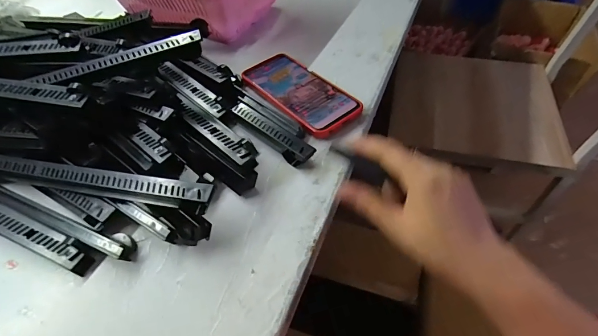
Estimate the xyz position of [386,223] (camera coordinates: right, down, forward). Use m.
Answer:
(0.070, 0.044, 0.278)

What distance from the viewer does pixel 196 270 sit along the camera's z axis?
1.026 feet

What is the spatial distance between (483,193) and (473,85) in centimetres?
29.0

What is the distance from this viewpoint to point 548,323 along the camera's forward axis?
256 millimetres

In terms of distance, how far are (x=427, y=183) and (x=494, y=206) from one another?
0.82 m

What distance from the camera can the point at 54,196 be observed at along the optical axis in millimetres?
359

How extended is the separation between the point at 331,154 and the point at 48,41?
14.43 inches

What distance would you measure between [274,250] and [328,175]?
0.330 ft

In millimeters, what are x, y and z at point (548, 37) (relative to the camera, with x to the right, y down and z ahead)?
(828, -435, 1165)

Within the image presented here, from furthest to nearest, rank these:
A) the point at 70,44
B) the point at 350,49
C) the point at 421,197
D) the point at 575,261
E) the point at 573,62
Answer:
the point at 575,261 → the point at 573,62 → the point at 350,49 → the point at 70,44 → the point at 421,197

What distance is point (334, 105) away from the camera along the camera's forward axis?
0.42 meters

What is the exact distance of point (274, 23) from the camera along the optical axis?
584 millimetres

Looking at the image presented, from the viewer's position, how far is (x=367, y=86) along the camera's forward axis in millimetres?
464

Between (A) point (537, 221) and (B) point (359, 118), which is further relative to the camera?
(A) point (537, 221)

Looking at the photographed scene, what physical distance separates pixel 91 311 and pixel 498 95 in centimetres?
96.1

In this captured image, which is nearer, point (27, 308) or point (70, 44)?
point (27, 308)

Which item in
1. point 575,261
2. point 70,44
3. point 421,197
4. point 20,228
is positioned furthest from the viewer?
point 575,261

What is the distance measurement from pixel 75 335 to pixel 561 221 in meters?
1.35

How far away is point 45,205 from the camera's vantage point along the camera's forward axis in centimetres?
35.4

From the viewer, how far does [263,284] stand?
0.30 m

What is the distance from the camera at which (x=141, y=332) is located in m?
0.28

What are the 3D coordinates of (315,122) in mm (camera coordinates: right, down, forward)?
(19, -53, 406)

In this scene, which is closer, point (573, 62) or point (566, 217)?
point (573, 62)
